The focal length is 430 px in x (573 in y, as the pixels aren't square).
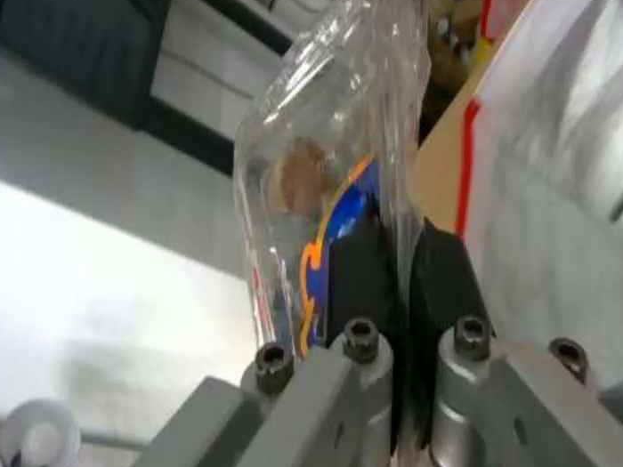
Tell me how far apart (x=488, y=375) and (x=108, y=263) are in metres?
0.822

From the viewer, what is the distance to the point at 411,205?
122 millimetres

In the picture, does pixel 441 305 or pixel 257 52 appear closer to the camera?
pixel 441 305

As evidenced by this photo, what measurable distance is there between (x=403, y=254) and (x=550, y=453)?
57 millimetres

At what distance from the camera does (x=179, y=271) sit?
2.762 feet

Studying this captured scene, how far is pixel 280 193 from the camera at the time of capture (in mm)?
163

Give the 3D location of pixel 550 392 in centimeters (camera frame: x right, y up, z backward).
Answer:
(4.0, -2.0, -7.0)

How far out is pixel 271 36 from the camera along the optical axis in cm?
135.8

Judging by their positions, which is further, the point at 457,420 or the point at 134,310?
the point at 134,310

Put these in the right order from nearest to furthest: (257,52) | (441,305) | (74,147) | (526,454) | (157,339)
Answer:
(526,454) < (441,305) < (74,147) < (157,339) < (257,52)

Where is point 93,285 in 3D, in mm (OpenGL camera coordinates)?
(-397, -70, -826)

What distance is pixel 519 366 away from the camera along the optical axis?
0.248 feet

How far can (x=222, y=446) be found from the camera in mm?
77

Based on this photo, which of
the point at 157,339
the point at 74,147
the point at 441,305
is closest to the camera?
the point at 441,305

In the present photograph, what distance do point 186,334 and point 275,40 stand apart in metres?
0.764

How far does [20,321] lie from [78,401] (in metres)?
0.235

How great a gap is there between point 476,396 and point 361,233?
0.049 metres

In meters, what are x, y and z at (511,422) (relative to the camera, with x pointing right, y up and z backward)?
(0.037, -0.026, -0.077)

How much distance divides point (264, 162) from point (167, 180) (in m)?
0.774

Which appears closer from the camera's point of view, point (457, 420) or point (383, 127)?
point (457, 420)

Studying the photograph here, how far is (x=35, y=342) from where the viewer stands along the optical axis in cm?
89.2

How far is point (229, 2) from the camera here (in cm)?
128.3

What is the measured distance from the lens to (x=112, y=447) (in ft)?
3.671
